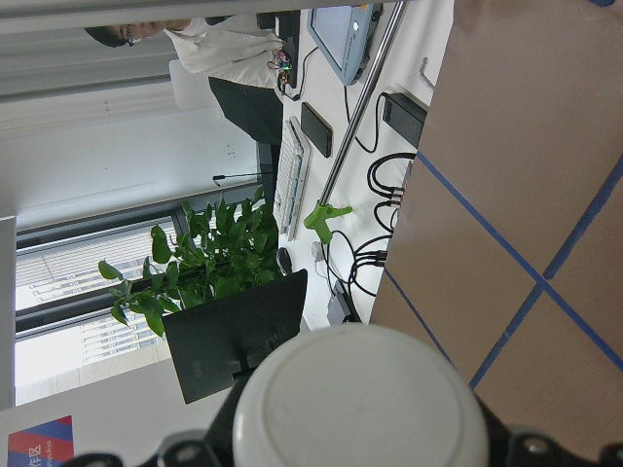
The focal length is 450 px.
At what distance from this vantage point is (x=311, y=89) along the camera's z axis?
106.8cm

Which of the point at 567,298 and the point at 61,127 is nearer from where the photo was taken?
the point at 567,298

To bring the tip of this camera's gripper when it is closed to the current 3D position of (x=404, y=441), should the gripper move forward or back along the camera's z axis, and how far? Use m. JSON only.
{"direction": "back", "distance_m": 0.053}

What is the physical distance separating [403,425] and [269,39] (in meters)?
1.404

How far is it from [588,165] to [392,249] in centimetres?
37.7

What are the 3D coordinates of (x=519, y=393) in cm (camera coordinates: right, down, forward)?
(24.5, 19.0, 53.7)

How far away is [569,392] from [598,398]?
3.2 cm

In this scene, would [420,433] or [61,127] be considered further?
[61,127]

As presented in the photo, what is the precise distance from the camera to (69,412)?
7.688 feet

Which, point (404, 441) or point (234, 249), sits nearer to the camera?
point (404, 441)

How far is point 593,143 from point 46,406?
2.749m

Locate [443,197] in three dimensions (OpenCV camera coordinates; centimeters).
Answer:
(16.6, -4.7, 58.0)

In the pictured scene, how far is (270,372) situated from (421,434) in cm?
4.2

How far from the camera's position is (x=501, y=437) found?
0.372 feet

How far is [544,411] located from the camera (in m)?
0.505

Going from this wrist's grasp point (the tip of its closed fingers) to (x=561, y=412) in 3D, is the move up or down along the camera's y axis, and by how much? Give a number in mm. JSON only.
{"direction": "down", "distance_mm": 134}

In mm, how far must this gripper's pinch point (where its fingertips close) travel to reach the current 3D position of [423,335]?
582

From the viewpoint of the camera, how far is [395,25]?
0.638 metres

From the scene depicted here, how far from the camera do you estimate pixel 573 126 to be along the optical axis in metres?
0.389

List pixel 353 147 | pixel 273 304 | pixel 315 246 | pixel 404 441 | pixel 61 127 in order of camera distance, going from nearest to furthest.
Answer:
pixel 404 441 < pixel 353 147 < pixel 273 304 < pixel 315 246 < pixel 61 127

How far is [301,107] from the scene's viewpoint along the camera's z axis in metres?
1.126

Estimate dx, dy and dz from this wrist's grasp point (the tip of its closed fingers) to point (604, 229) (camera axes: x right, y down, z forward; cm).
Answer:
(23.7, -6.1, 22.6)

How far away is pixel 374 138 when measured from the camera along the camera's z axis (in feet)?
2.762

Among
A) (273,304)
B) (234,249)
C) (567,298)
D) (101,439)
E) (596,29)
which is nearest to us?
(596,29)

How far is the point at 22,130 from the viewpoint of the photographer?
3144 mm

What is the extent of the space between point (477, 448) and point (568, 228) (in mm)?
374

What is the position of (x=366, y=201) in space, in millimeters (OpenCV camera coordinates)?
(110, -66, 941)
